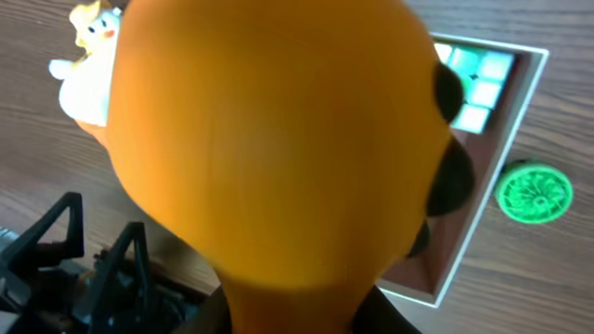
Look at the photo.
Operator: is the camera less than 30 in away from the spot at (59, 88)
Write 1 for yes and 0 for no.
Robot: 1
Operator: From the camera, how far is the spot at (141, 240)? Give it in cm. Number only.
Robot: 27.6
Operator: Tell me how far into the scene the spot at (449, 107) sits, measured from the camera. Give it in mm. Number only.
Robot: 66
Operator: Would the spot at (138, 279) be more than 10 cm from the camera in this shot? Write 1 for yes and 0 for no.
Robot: 1
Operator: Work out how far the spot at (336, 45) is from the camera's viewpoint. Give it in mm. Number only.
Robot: 57
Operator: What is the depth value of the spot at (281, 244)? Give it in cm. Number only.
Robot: 6.1
